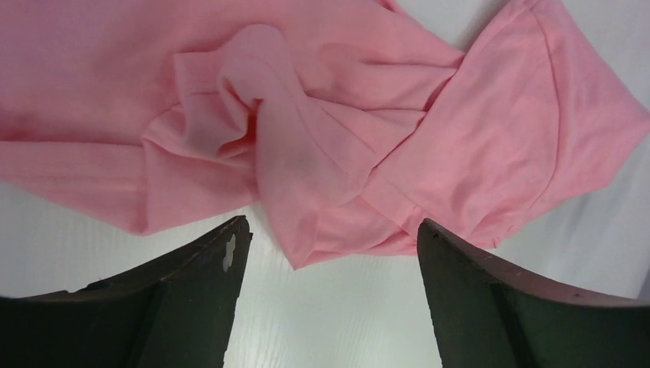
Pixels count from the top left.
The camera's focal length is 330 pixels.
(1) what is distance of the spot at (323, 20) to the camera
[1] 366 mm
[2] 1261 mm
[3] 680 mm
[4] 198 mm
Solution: 4
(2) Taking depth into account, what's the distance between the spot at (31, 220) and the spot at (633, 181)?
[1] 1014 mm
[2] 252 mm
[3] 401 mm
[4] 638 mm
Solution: 4
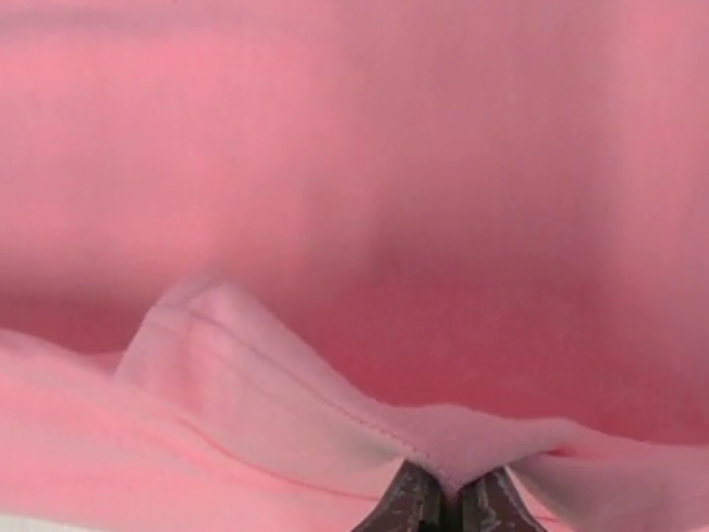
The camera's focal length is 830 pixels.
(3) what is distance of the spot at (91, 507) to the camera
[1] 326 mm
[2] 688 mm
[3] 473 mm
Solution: 1
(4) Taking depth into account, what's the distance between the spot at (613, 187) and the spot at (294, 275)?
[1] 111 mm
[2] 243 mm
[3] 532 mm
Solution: 1
